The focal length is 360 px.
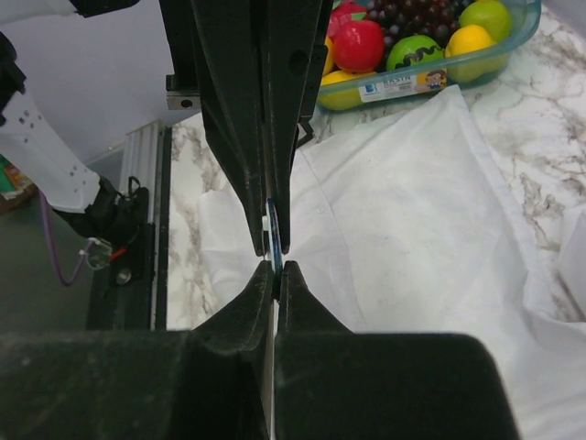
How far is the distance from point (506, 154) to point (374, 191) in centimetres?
17.7

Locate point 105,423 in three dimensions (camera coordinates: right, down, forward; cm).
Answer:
(-1.6, 1.7, 2.9)

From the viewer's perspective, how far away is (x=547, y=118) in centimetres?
47.3

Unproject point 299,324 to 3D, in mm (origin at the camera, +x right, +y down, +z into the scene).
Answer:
(1, 24, 82)

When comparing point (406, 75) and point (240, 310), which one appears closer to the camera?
point (240, 310)

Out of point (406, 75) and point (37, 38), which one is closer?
point (406, 75)

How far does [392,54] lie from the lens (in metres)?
0.533

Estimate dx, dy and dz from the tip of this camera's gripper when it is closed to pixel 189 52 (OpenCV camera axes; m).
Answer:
(-0.044, -0.100, 0.022)

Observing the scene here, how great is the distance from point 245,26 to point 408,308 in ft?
1.228

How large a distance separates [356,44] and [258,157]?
1.506 ft

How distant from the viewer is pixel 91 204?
0.539 m

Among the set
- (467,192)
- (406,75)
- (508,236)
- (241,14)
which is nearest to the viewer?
(241,14)

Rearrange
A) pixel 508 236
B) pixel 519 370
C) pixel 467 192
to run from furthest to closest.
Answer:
pixel 467 192 > pixel 508 236 > pixel 519 370

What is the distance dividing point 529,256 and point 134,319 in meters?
0.559

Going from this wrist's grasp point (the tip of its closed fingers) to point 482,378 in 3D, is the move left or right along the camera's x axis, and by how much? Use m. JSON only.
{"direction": "right", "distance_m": 0.023}

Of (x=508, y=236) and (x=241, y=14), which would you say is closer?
(x=241, y=14)

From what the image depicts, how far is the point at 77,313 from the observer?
2.053 feet

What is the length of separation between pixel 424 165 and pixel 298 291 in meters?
0.445

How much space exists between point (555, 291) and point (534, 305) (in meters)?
0.061

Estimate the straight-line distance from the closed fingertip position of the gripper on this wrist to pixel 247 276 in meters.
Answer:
0.336

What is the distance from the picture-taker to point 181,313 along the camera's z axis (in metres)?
0.546

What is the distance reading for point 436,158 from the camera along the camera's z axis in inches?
19.67

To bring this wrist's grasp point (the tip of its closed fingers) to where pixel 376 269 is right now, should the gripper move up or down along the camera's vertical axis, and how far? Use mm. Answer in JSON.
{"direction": "down", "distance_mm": 41}

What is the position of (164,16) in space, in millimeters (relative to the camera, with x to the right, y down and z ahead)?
(-52, -81, 140)

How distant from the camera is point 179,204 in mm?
662

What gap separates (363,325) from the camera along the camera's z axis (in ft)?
1.411

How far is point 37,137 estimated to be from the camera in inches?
16.78
